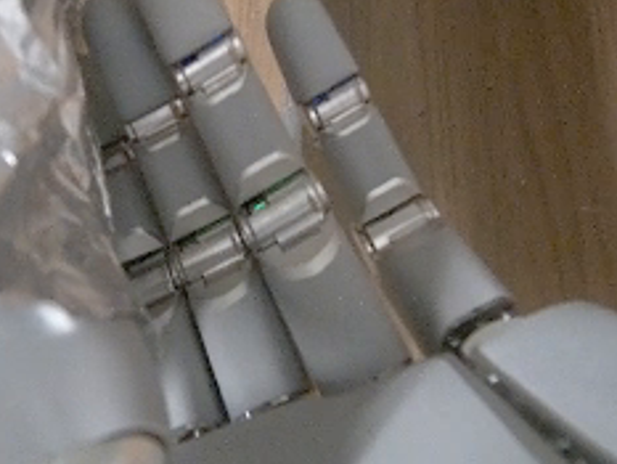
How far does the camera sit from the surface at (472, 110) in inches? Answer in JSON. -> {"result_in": 12.0}
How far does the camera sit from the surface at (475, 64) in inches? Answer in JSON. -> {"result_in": 12.1}
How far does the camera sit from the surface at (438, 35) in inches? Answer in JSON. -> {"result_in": 12.9}
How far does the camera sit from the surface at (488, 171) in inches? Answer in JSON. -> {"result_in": 11.4}
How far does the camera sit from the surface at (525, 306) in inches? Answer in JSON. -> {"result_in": 10.4}
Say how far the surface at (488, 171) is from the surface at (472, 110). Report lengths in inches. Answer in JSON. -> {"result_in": 1.2}
